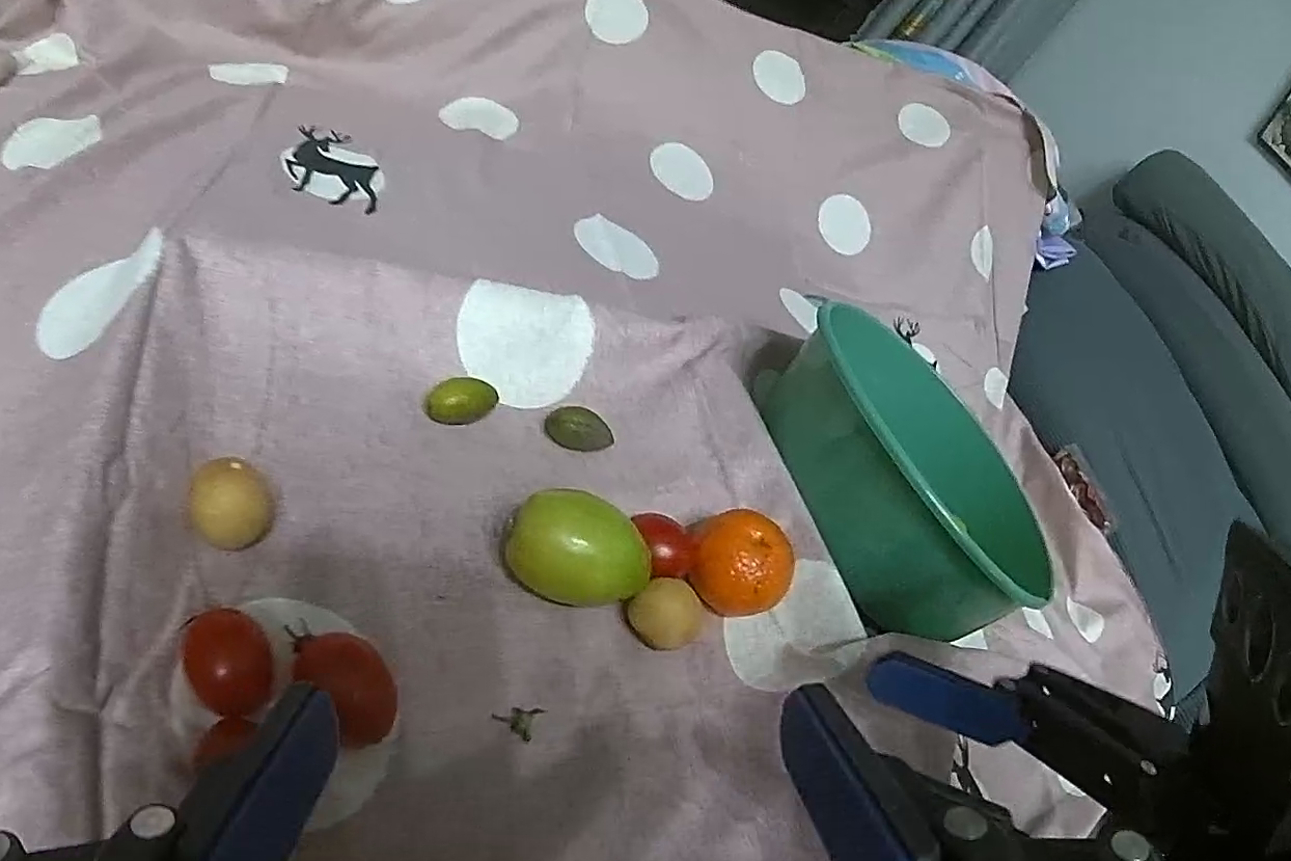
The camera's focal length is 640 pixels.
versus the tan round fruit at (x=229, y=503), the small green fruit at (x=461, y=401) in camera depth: farther
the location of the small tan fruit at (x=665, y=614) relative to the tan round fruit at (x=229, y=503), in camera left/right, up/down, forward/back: 13.5 centimetres right, 3.8 centimetres down and 5.4 centimetres forward
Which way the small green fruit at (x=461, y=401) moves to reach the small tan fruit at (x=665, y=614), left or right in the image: right.
